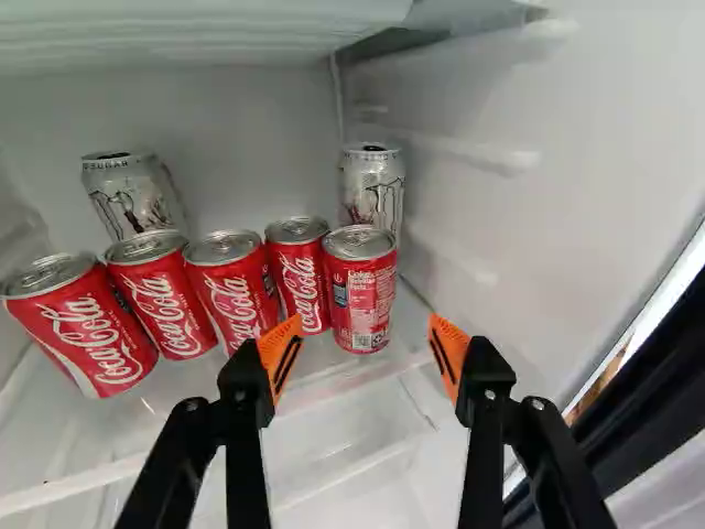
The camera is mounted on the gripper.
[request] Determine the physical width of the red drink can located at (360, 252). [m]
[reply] Close to 0.05 m.
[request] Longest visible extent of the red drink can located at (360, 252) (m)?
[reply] around 0.11 m
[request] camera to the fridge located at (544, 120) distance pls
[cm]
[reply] The fridge located at (544, 120) sits about 14 cm away.
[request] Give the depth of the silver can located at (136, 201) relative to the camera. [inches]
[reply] Estimated at 9 in.
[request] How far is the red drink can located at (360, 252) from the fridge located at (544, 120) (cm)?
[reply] Approximately 13 cm.
